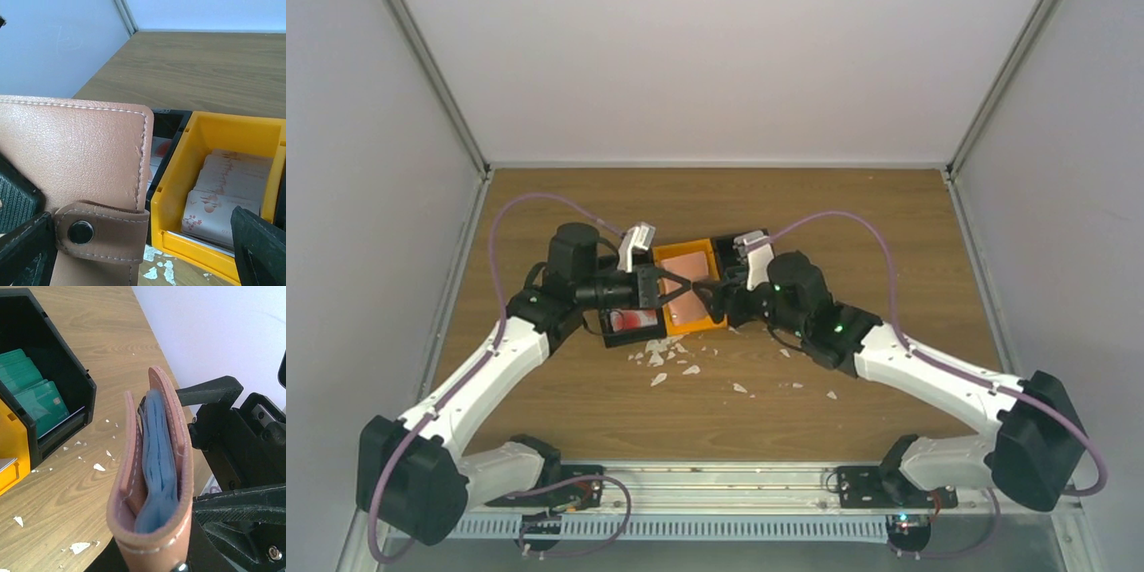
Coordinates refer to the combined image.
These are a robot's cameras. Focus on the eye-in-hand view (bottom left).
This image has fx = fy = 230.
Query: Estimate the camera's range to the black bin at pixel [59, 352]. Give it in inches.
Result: About 12.2 in.
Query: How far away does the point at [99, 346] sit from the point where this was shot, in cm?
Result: About 48.4 cm.
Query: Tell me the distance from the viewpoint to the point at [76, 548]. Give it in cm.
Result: About 30.9 cm.
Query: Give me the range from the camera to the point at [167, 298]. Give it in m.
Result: About 0.689 m.
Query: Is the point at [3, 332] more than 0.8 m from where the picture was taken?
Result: No.
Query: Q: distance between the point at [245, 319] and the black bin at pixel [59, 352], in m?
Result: About 0.515 m.
